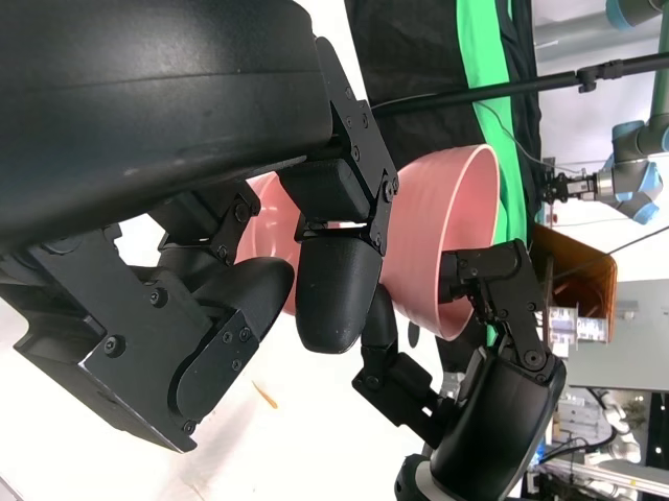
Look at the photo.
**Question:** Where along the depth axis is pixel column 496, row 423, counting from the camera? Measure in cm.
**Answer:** It's 20.0 cm away.

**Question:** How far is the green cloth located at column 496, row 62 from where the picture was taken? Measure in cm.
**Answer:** Close to 79.1 cm.

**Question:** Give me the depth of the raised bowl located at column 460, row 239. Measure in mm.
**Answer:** 327 mm or so.

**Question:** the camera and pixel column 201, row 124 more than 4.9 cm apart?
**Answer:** yes

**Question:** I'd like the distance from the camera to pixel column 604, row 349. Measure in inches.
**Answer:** Depth: 52.6 in.

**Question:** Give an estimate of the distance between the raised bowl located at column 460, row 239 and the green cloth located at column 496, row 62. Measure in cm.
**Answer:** They're about 61.9 cm apart.

